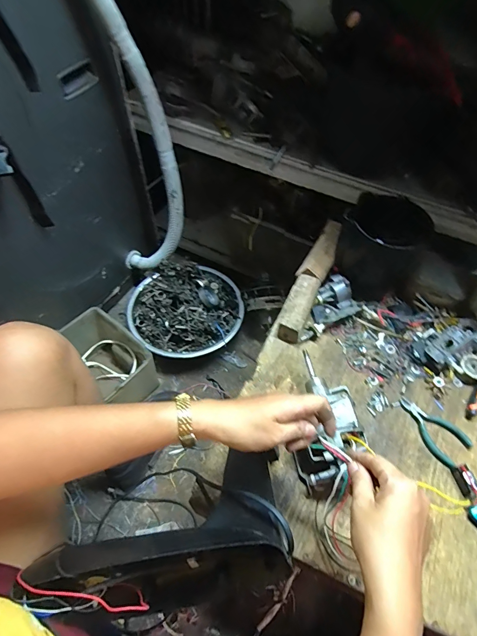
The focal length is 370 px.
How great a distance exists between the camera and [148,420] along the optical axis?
0.341 m

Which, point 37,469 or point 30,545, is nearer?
point 37,469

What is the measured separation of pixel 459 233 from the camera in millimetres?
677

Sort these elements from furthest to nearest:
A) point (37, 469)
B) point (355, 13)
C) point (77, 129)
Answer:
point (77, 129) > point (355, 13) > point (37, 469)

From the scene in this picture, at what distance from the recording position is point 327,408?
0.382m

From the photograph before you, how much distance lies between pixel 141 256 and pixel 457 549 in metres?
0.945

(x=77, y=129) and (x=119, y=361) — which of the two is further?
(x=119, y=361)

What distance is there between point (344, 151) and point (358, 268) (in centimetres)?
26.9

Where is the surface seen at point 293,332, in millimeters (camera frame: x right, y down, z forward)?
(93, 27, 619)

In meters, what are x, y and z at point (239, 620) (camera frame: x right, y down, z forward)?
(0.003, 0.566, 0.636)

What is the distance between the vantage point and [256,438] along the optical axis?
1.148ft

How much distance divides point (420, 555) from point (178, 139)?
88.6cm

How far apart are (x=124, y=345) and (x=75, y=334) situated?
116 mm

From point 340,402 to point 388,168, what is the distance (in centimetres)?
52.6

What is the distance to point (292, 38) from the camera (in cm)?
79.0

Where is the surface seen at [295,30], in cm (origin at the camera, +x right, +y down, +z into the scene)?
(12.3, -61.2, 84.4)

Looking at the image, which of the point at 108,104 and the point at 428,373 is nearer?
the point at 428,373

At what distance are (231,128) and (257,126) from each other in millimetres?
56

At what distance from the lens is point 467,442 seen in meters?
0.517

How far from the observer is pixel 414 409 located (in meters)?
0.548

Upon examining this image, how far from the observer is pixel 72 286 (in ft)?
3.401

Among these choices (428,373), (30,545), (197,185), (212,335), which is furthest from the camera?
(197,185)

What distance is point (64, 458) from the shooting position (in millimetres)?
318
